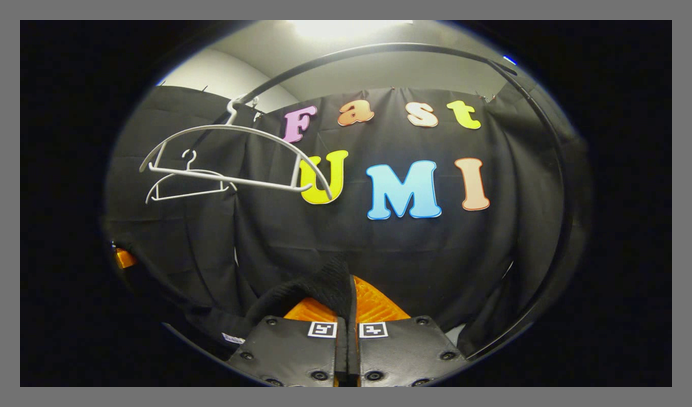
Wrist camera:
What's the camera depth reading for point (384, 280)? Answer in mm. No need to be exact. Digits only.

689

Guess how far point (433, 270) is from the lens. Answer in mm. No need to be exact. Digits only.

639

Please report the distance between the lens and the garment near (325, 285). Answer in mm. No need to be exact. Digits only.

107

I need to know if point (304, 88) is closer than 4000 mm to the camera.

Yes

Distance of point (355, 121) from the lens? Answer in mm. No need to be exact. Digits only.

826

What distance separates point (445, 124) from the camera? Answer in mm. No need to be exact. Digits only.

669

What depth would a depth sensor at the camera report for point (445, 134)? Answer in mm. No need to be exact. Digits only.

668

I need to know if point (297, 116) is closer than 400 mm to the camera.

No

